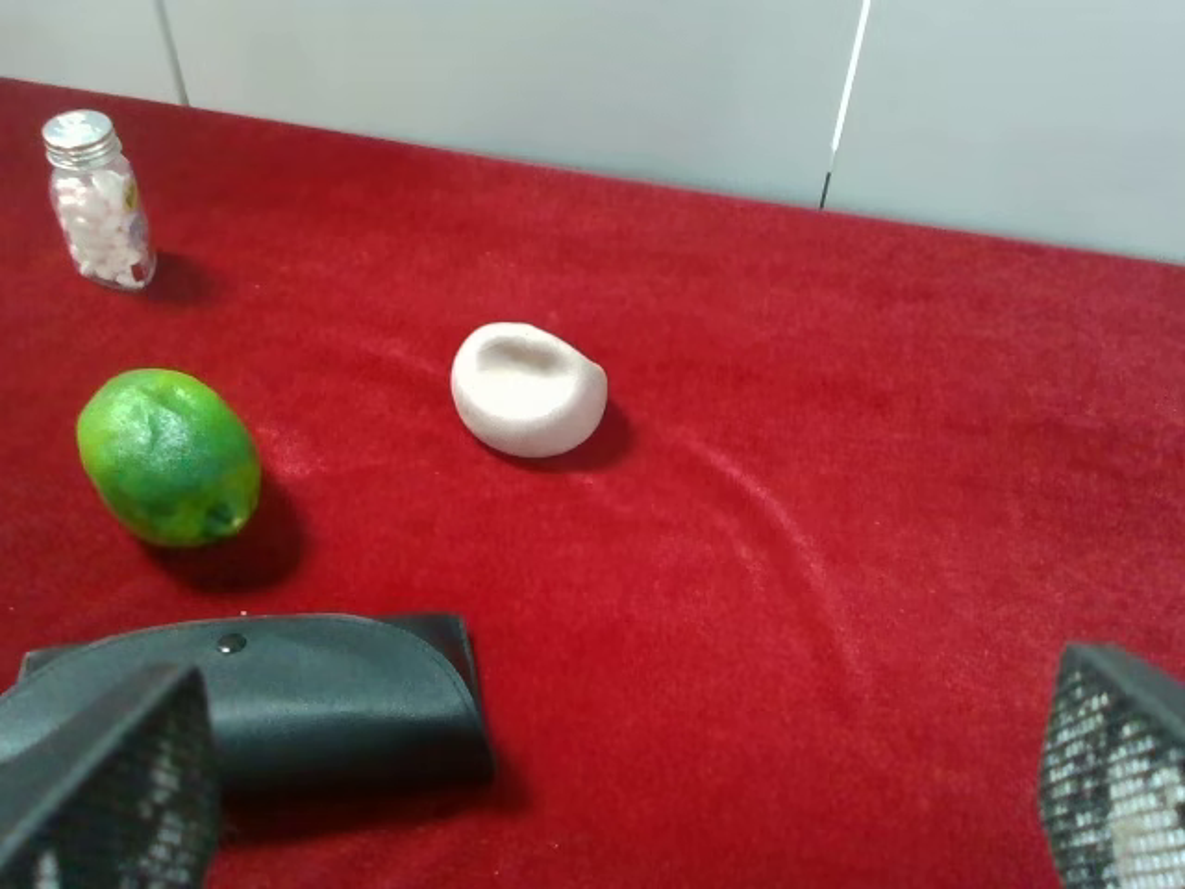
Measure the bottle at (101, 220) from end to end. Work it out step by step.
Physical size ≈ 8.9 cm
Endpoints: (72, 111), (119, 288)
Size in the image = √((119 - 72)² + (288 - 111)²) = 183 px
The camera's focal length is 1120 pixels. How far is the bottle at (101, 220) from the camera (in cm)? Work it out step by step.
Depth = focal length × physical size / size in the image = 1120 × 8.9 / 183 = 54.5 cm
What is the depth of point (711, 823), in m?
0.40
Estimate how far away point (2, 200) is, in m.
0.63
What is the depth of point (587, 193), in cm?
66.1
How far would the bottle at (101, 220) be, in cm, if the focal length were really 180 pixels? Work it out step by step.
Depth = focal length × physical size / size in the image = 180 × 8.9 / 183 = 8.8 cm
